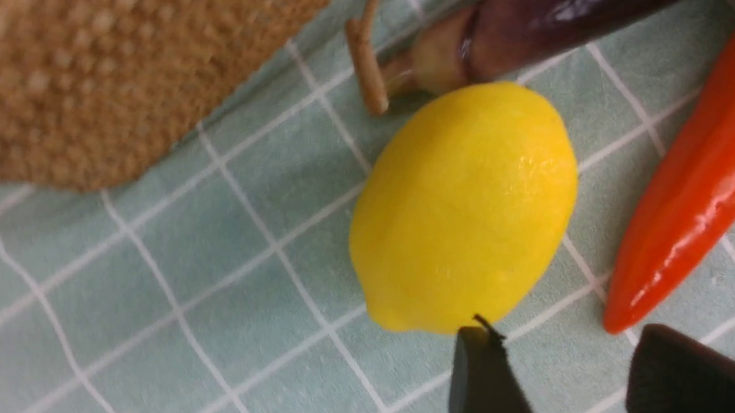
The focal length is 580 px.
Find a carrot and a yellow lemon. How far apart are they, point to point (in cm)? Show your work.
Carrot: at (685, 196), depth ≈ 19.6 cm
Yellow lemon: at (463, 209), depth ≈ 16.1 cm
Gap in the image plane ≈ 8.2 cm
Depth gap = 19.6 − 16.1 = 3.5 cm
Distance = √(gap in the image plane² + depth gap²) = √(8.2² + 3.5²) = 8.9 cm
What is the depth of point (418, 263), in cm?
16.9
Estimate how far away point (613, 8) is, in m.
0.176
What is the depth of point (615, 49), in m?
0.214
